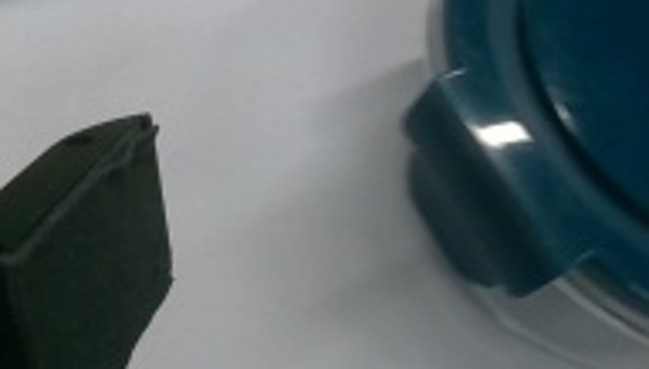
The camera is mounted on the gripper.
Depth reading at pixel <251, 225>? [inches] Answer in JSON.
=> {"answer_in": 8.1}
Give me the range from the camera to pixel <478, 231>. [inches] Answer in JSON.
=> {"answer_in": 6.2}
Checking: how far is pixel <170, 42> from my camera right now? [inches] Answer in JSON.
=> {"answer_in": 9.1}
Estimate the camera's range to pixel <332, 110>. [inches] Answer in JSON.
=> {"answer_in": 9.2}
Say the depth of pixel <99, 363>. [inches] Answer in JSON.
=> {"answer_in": 3.5}
